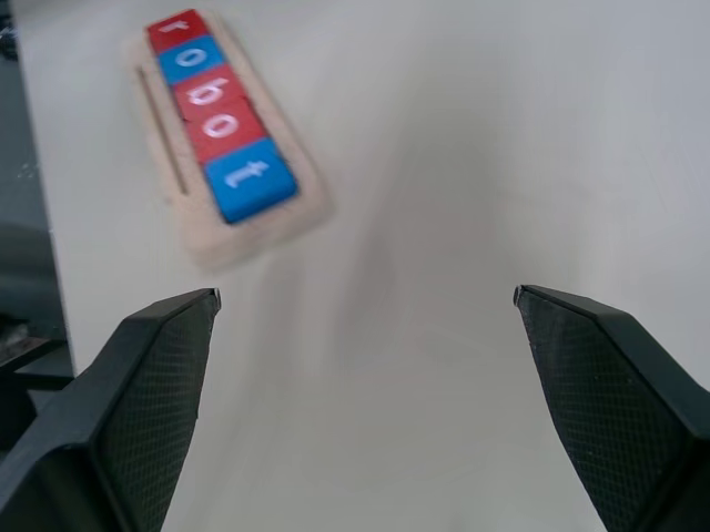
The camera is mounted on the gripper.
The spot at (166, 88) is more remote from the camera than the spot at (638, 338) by 0.17 m.
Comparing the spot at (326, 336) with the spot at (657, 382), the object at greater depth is the spot at (326, 336).
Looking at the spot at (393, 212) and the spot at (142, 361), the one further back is the spot at (393, 212).
